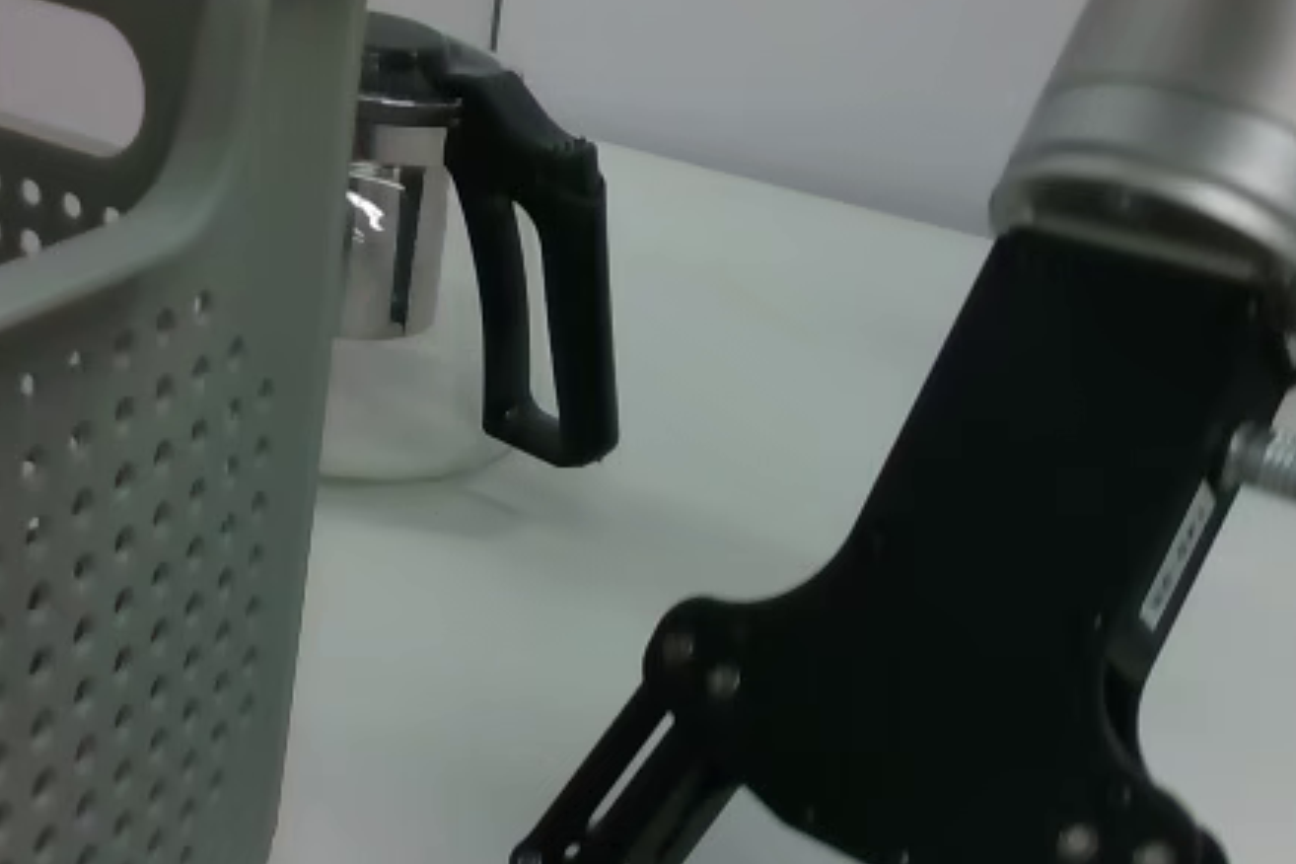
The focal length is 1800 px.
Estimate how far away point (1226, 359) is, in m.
0.245
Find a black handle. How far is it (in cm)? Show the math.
Pixel: (507, 152)
Edge pixels: (512, 76), (566, 465)
Apparent size = √((566 − 512)² + (465 − 76)²) = 393 px
Physical size ≈ 10.8 cm
Distance = focal length × physical size / apparent size = 1800 × 10.8 / 393 = 49.5 cm
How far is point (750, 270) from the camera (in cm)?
75.7
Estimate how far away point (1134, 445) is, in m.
0.247
